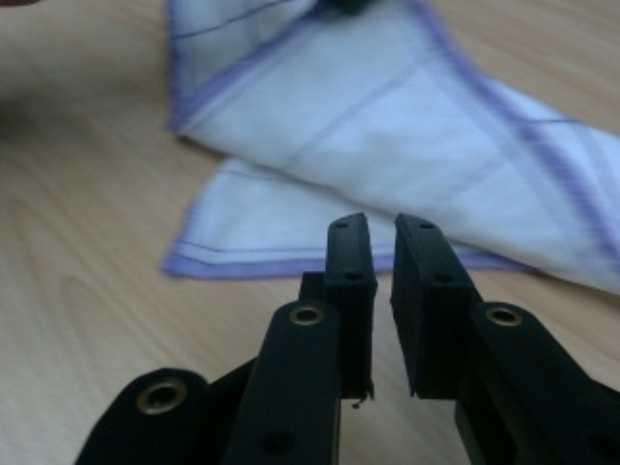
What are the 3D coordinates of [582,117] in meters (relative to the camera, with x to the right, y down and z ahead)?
(0.150, -0.063, 0.220)

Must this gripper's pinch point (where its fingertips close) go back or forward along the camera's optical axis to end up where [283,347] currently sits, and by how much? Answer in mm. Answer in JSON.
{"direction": "back", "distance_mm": 51}

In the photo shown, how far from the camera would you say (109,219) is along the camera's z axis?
17.9cm

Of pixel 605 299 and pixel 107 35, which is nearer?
pixel 605 299

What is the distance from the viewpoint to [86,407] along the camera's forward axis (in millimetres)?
136

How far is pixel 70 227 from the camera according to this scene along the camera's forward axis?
0.176m

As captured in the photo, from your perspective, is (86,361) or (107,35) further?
(107,35)

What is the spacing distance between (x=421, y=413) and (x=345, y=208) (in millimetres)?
86

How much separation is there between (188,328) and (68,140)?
0.386 feet

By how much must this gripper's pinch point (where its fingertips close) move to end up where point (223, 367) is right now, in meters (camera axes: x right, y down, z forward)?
(-0.045, 0.039, 0.032)

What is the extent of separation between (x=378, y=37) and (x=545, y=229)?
0.318 ft

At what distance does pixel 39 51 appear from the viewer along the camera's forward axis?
247 millimetres

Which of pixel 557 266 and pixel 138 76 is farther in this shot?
pixel 138 76

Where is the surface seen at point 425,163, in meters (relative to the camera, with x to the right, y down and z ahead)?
(0.044, -0.026, 0.156)

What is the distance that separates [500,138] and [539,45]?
0.528ft

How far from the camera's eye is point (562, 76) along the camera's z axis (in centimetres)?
24.2

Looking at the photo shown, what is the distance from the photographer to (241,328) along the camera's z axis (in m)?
0.151

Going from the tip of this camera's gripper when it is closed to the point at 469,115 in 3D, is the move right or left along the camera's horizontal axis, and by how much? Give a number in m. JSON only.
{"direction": "right", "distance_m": 0.044}

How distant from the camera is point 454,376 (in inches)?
2.86

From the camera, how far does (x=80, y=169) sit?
0.195 metres

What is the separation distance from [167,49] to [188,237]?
0.452 ft

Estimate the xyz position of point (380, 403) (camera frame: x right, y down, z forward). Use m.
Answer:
(0.023, 0.056, 0.135)

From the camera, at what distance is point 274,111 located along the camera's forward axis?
0.175 meters

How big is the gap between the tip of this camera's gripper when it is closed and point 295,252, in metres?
0.060

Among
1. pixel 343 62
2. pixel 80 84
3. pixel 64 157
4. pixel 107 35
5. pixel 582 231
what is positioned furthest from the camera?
pixel 107 35

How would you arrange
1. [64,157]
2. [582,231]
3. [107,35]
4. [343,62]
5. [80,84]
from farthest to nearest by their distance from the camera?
[107,35]
[80,84]
[64,157]
[343,62]
[582,231]

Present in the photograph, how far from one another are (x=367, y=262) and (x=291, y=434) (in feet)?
0.136
